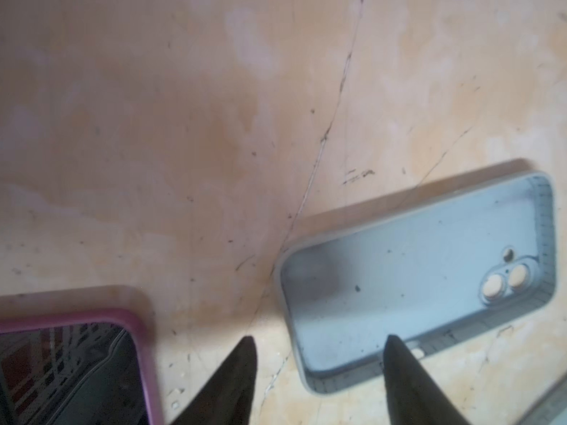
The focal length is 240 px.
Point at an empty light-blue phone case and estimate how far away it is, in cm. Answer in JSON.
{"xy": [417, 276], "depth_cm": 12.8}
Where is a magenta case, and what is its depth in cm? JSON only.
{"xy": [54, 373], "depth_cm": 8.9}
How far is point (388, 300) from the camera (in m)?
0.127
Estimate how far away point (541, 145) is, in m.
0.132
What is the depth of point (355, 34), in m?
0.101
